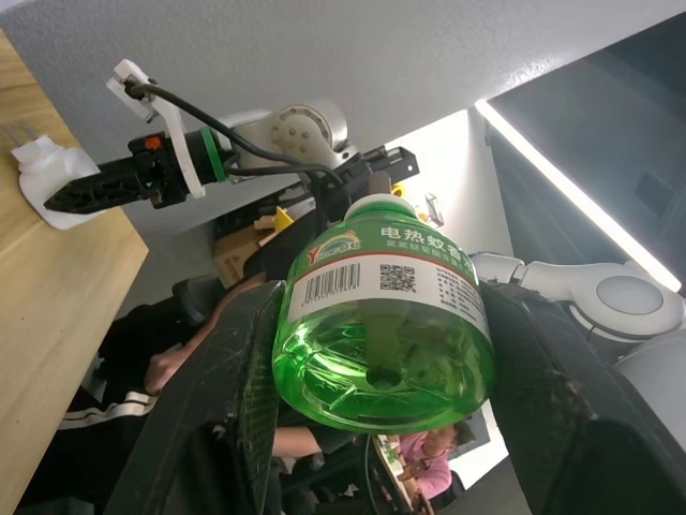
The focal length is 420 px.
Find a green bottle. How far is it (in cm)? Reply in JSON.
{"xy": [384, 351], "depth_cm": 7.5}
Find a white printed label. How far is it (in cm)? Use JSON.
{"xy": [377, 276], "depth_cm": 7.3}
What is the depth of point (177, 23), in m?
0.536
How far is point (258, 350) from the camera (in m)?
0.071
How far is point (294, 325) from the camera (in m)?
0.074
